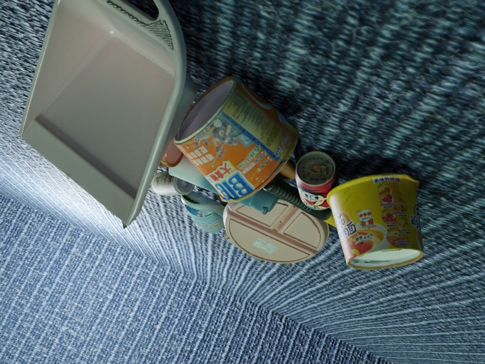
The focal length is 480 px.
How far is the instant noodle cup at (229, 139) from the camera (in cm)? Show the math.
Edges: (192, 105), (275, 176)
Physical span across the view: about 14.9 cm
Span in the image = sqrt((275 - 192)^2 + (176 - 105)^2) = 109 px
Distance = focal length * physical span / span in the image = 480 * 14.9 / 109 = 65.6 cm
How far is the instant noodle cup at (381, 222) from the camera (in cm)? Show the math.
Edges: (334, 222), (419, 222)
Physical span across the view: about 12.6 cm
Span in the image = 419 - 334 = 85 px
Distance = focal length * physical span / span in the image = 480 * 12.6 / 85 = 71.2 cm
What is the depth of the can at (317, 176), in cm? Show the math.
Edges: (315, 151), (315, 209)
Physical span across the view: about 9.4 cm
Span in the image = 209 - 151 = 58 px
Distance = focal length * physical span / span in the image = 480 * 9.4 / 58 = 77.8 cm
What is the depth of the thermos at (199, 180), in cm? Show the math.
Edges: (175, 165), (273, 206)
Physical span across the view: about 20.7 cm
Span in the image = sqrt((273 - 175)^2 + (206 - 165)^2) = 106 px
Distance = focal length * physical span / span in the image = 480 * 20.7 / 106 = 93.7 cm
